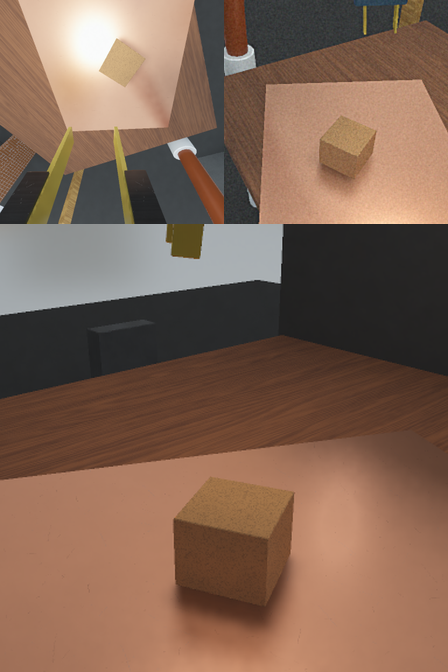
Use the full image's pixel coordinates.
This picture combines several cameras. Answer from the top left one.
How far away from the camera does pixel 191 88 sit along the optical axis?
1.255ft

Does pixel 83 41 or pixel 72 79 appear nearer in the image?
pixel 83 41

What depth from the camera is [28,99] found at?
16.25 inches

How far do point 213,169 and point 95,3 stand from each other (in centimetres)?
189.5

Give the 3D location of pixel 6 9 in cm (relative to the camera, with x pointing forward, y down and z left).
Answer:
(27.6, -26.6, 27.7)

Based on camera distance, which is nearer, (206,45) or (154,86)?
(154,86)

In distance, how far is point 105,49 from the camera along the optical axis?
0.33 meters

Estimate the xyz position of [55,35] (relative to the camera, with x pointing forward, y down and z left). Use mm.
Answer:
(306, -213, 158)

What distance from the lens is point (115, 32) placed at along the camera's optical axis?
0.30m

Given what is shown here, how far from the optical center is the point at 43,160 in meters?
1.74

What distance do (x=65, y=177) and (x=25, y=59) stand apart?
2.20 m

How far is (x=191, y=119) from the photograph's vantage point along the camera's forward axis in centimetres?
44.4

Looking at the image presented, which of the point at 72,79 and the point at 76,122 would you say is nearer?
the point at 72,79

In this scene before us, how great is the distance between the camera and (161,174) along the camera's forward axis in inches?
71.62

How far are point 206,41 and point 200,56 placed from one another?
32.04 inches

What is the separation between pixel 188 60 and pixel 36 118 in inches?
22.53

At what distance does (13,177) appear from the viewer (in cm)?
101.2

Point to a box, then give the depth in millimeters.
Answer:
(121, 63), 280 millimeters
